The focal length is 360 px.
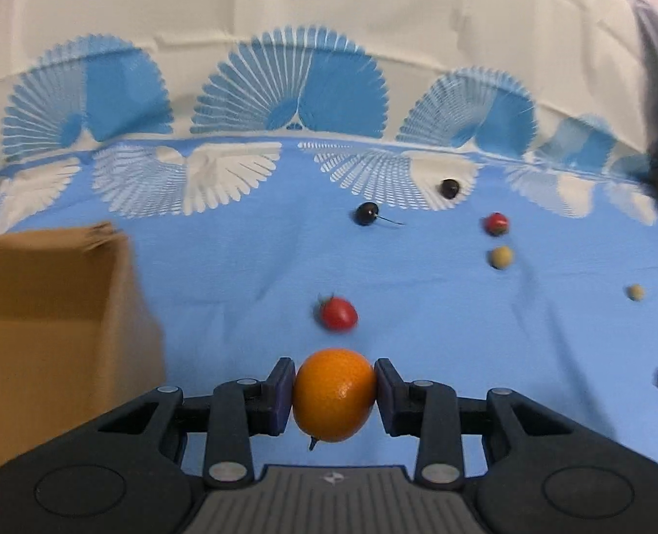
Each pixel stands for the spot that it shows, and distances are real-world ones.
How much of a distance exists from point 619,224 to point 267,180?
25.98 inches

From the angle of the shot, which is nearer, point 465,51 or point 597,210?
point 465,51

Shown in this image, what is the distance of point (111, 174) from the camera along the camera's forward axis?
40.9cm

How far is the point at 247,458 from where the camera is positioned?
6.4cm

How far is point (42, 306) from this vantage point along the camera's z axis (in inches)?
9.15

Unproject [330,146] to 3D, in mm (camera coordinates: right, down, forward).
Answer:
(2, -168, 489)

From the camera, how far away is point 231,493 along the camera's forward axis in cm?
5.2

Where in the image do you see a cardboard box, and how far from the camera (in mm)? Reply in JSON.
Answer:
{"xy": [39, 343], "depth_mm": 232}

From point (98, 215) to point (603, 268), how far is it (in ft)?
2.348

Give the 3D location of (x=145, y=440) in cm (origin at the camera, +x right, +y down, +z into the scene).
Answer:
(-4.0, 3.7, 6.5)

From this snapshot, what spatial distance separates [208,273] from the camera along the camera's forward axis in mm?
342

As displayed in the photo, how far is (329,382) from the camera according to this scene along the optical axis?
12.2 centimetres

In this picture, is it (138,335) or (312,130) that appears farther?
(312,130)

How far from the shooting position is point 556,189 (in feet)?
1.811

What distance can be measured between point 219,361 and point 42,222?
31.0 centimetres

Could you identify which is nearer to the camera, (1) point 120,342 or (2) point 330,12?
(1) point 120,342

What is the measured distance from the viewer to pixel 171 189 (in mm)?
403

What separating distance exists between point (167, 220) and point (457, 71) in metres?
0.456
